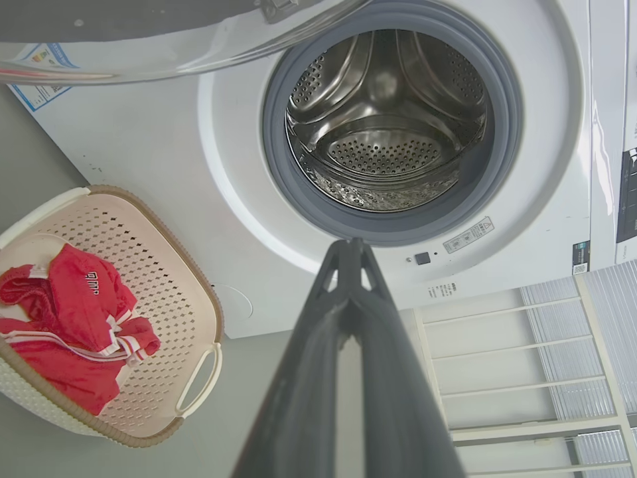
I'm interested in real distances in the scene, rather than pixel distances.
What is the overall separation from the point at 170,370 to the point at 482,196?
53.9cm

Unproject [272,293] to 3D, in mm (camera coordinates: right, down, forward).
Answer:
(-85, 100, 625)

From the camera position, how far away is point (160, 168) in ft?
1.660

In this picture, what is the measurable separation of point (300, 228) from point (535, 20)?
0.412 m

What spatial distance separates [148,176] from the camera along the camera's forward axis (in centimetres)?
51.8

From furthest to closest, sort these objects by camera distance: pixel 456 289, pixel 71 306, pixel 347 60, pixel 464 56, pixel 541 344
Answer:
pixel 541 344 > pixel 347 60 > pixel 456 289 > pixel 71 306 > pixel 464 56

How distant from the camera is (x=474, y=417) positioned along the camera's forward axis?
1440 millimetres

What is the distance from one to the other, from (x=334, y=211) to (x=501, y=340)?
4.596ft

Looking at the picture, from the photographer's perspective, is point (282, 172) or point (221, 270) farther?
point (221, 270)

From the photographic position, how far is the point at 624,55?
30.8 cm

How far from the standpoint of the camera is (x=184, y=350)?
551 millimetres

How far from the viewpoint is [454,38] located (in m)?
0.346

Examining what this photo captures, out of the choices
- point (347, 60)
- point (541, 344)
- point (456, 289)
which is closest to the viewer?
point (456, 289)

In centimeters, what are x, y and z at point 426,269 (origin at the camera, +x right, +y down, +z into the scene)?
(18.5, 5.3, 54.4)

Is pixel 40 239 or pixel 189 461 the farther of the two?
pixel 189 461

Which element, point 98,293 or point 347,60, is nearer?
point 98,293

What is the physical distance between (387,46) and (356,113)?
16.0 cm

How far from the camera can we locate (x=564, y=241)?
1.475 ft

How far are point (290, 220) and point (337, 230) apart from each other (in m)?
0.077

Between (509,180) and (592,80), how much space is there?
0.485ft

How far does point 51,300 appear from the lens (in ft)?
1.441

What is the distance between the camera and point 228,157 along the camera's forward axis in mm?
490

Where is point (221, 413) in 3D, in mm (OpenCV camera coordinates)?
(-203, 367, 719)
